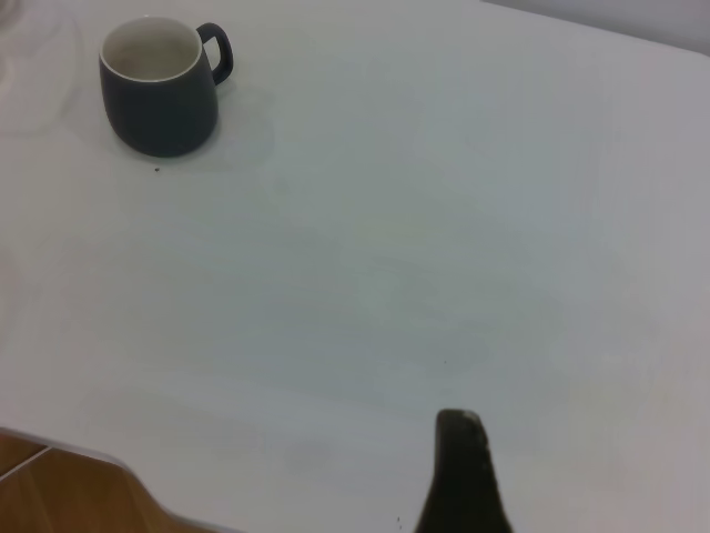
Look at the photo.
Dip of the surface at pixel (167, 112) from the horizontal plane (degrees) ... 89
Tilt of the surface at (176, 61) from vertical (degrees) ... 27
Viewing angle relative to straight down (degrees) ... 32
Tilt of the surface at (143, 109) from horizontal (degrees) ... 89
